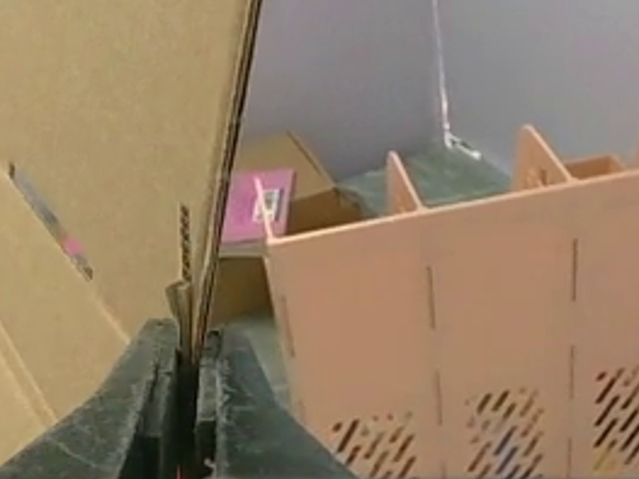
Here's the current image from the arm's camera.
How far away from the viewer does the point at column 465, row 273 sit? 52.6cm.
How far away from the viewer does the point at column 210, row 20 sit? 14.8cm.
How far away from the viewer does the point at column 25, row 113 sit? 21.0cm.
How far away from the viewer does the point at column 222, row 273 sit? 86.7cm.
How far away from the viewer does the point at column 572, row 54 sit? 89.1cm.
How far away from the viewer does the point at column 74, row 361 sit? 19.3cm.
